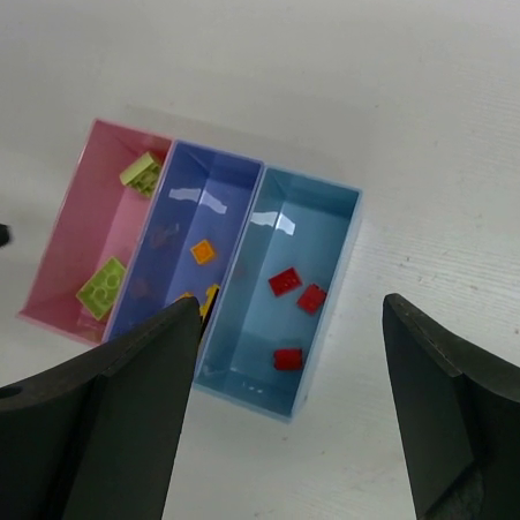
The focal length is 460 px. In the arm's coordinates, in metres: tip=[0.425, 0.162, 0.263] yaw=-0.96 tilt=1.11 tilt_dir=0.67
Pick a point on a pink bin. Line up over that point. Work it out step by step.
Pink bin: pixel (100, 220)
Going straight down, the gripper lands at: (340, 334)
Gap right in the picture ≈ -0.205 m
Gap up in the picture ≈ 0.100 m
Picture right, in the arm's axes = (cos(yaw), sin(yaw)) = (cos(-0.96), sin(-0.96)) = (0.574, -0.819)
Picture up, in the arm's axes = (-sin(yaw), cos(yaw)) = (0.819, 0.574)
Move = gap right * picture right + gap up * picture up = -0.205 * (0.574, -0.819) + 0.100 * (0.819, 0.574) = (-0.036, 0.225) m
Goal = tip + move = (0.425, 0.162) + (-0.036, 0.225) = (0.389, 0.387) m
Distance to move = sqrt((-0.036)^2 + 0.225^2) = 0.228 m
Lined up before the move (within 0.02 m)? 0.228 >= 0.02, so no
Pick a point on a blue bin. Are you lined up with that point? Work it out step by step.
Blue bin: pixel (302, 223)
Going straight down, the gripper lands at: (340, 334)
Gap right in the picture ≈ -0.029 m
Gap up in the picture ≈ 0.093 m
Picture right, in the arm's axes = (cos(yaw), sin(yaw)) = (cos(-0.96), sin(-0.96)) = (0.574, -0.819)
Picture up, in the arm's axes = (-sin(yaw), cos(yaw)) = (0.819, 0.574)
Move = gap right * picture right + gap up * picture up = -0.029 * (0.574, -0.819) + 0.093 * (0.819, 0.574) = (0.060, 0.077) m
Goal = tip + move = (0.425, 0.162) + (0.060, 0.077) = (0.485, 0.239) m
Distance to move = sqrt(0.060^2 + 0.077^2) = 0.098 m
Lined up (within 0.02 m)? 0.098 >= 0.02, so no
